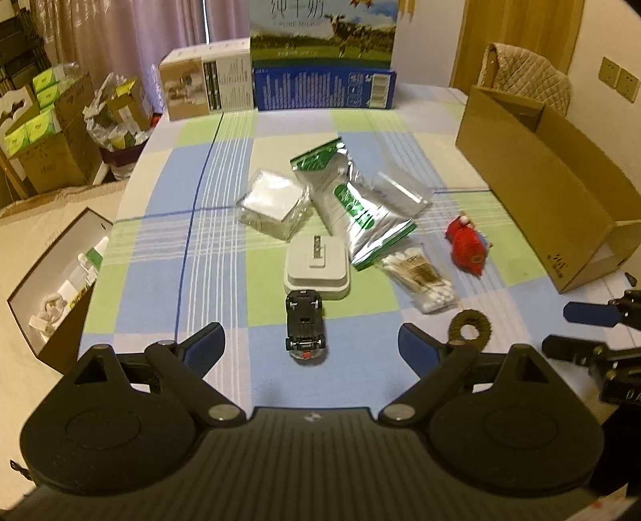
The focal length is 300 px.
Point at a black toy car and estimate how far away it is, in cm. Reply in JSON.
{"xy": [305, 327], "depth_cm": 25.0}
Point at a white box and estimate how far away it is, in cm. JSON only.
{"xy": [206, 82], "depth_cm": 48.3}
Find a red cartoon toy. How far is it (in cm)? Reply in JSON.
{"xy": [469, 247], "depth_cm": 29.0}
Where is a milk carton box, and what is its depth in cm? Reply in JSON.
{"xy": [325, 52], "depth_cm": 46.4}
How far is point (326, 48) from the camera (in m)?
0.459
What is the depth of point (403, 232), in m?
0.314
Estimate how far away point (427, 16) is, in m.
0.705
